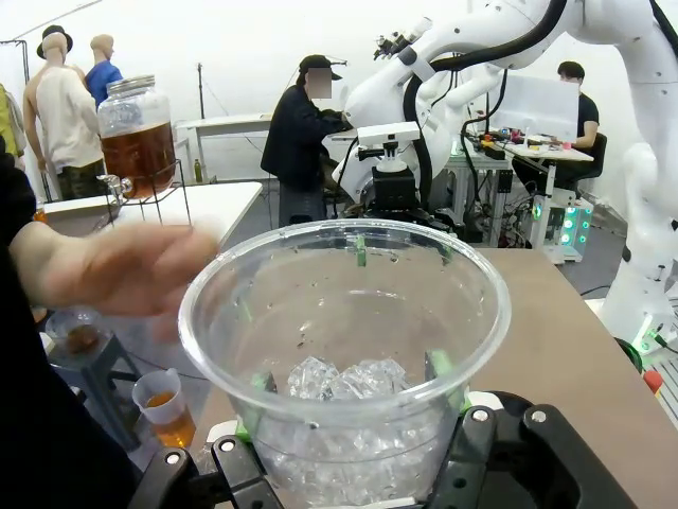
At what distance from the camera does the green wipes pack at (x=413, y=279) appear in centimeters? green wipes pack not found
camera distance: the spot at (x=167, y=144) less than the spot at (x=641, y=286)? no
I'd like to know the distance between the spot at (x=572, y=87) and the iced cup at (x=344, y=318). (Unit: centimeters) 234.5cm
